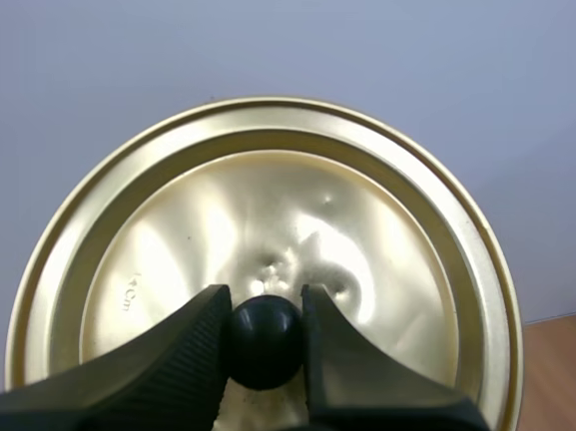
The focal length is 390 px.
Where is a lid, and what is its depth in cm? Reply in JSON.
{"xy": [254, 195], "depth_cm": 15.2}
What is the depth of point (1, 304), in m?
0.317
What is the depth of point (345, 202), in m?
0.153
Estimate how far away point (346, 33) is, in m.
0.254
